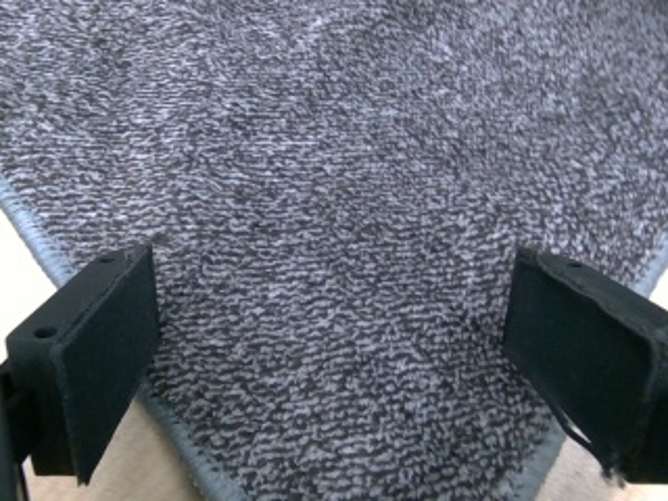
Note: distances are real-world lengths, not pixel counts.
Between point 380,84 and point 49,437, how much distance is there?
0.123m

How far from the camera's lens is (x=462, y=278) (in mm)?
111

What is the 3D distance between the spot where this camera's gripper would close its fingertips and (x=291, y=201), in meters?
0.022

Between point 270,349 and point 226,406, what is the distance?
1.5cm

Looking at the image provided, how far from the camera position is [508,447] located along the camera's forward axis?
0.090m

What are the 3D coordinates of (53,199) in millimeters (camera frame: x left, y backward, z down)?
(71, -108, -13)

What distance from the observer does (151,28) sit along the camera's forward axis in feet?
0.450

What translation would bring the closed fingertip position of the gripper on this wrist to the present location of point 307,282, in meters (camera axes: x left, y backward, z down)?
(0.006, 0.005, 0.001)

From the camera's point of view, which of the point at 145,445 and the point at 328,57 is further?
the point at 328,57

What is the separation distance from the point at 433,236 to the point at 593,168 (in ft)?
0.175

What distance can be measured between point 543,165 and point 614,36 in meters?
0.066

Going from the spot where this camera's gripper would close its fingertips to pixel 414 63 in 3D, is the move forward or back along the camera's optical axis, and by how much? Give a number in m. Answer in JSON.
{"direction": "forward", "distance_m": 0.031}

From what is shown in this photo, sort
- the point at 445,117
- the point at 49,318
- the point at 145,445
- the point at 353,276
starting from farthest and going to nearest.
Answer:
the point at 445,117
the point at 353,276
the point at 145,445
the point at 49,318

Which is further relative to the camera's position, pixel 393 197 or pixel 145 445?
pixel 393 197

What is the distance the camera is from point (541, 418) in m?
0.092

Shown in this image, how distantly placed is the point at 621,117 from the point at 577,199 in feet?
0.122

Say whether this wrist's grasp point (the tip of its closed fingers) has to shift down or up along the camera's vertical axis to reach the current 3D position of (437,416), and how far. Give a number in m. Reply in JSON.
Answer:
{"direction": "down", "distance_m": 0.029}

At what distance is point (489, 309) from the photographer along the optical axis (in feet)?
0.341

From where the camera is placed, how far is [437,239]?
11.8cm

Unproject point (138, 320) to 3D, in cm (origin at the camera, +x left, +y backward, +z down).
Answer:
(3.4, -7.6, 1.2)

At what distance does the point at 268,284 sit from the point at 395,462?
1.84 inches

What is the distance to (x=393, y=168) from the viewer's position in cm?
12.6

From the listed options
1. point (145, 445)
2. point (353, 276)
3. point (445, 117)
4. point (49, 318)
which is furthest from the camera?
point (445, 117)

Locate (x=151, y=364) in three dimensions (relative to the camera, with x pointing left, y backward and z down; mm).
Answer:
(36, -86, 23)

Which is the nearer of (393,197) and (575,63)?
(393,197)

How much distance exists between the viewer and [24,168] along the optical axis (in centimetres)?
11.0

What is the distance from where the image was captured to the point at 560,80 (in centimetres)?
14.8
